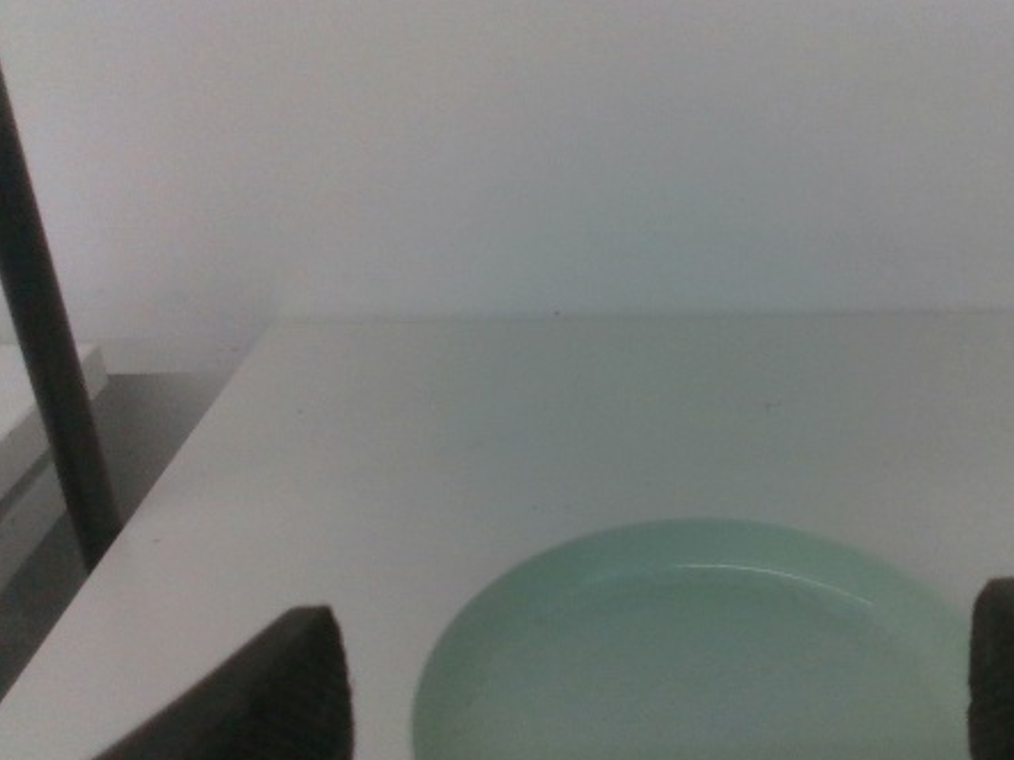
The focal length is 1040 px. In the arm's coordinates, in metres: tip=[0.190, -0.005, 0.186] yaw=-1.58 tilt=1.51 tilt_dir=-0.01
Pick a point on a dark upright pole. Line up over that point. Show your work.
Dark upright pole: at (19, 285)
Going straight down, the gripper lands: below the image
Offset right in the image ≈ -0.233 m
Offset up in the image ≈ 0.281 m
Image right, in the arm's axes = (cos(yaw), sin(yaw)) = (cos(-1.58), sin(-1.58)) = (-0.009, -1.000)
Image up, in the arm's axes = (-sin(yaw), cos(yaw)) = (1.000, -0.009)
Move = offset right × image right + offset up × image up = -0.233 × (-0.009, -1.000) + 0.281 × (1.000, -0.009) = (0.283, 0.230) m
Goal = tip + move = (0.190, -0.005) + (0.283, 0.230) = (0.473, 0.225) m
Distance to move = √(0.283² + 0.230²) = 0.365 m
Lined up before moving (within 0.02 m)? 0.365 ≥ 0.02, so no
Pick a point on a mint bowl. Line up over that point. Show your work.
Mint bowl: at (693, 673)
Going straight down, the gripper lands: below the image
Offset right in the image ≈ 0.018 m
Offset up in the image ≈ 0.189 m
Image right, in the arm's axes = (cos(yaw), sin(yaw)) = (cos(-1.58), sin(-1.58)) = (-0.009, -1.000)
Image up, in the arm's axes = (-sin(yaw), cos(yaw)) = (1.000, -0.009)
Move = offset right × image right + offset up × image up = 0.018 × (-0.009, -1.000) + 0.189 × (1.000, -0.009) = (0.189, -0.020) m
Goal = tip + move = (0.190, -0.005) + (0.189, -0.020) = (0.379, -0.025) m
Distance to move = √(0.189² + (-0.020)²) = 0.190 m
Lined up before moving (within 0.02 m)? 0.190 ≥ 0.02, so no
